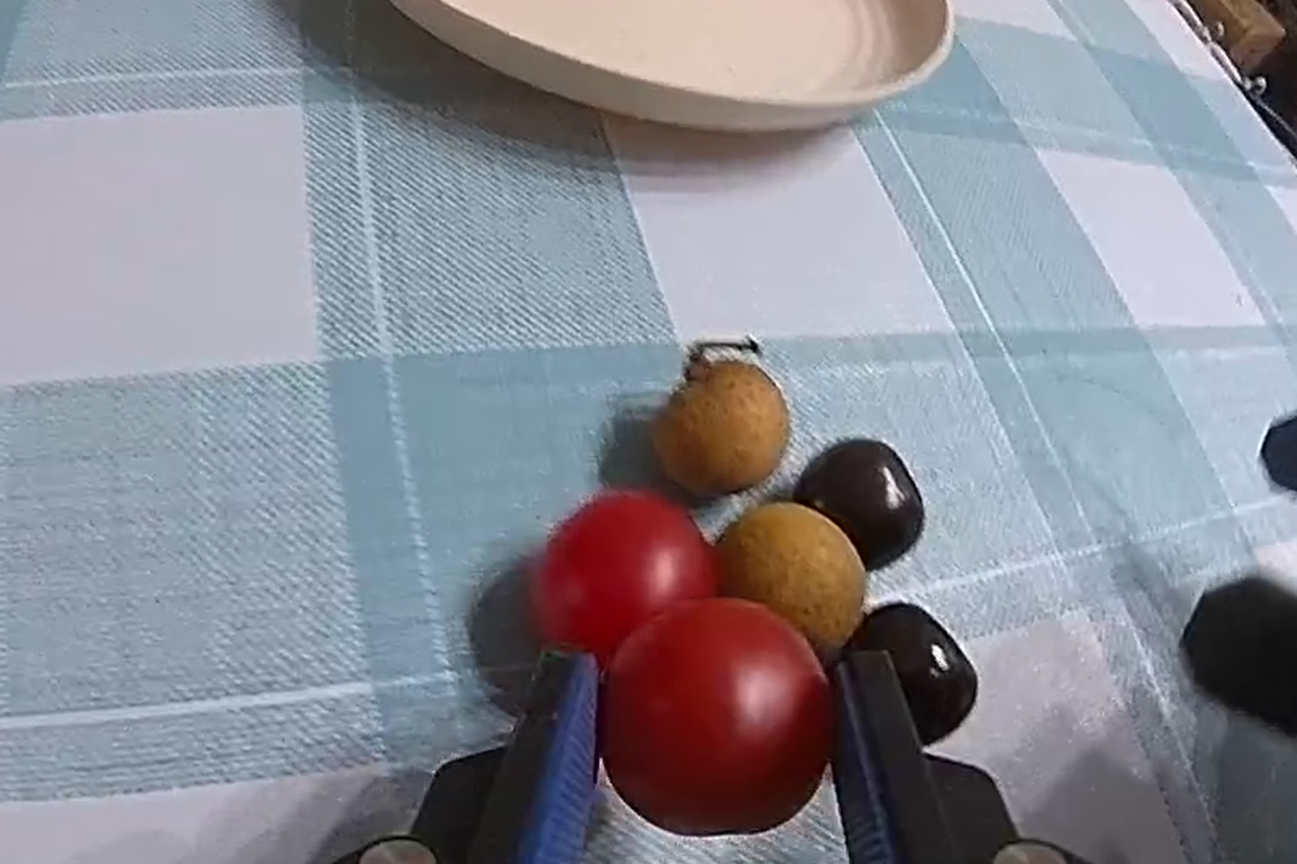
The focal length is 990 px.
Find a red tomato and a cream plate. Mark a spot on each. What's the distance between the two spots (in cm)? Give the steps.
Red tomato: pixel (719, 702), depth ≈ 12.2 cm
Cream plate: pixel (790, 24), depth ≈ 32.4 cm
Difference in the image plane ≈ 17.5 cm
Depth difference = 32.4 - 12.2 = 20.2 cm
Straight-line distance = sqrt(difference in the image plane^2 + depth difference^2) = sqrt(17.5^2 + 20.2^2) = 26.7 cm
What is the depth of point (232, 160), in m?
0.217
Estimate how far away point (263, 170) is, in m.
0.219
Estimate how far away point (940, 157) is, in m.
0.322
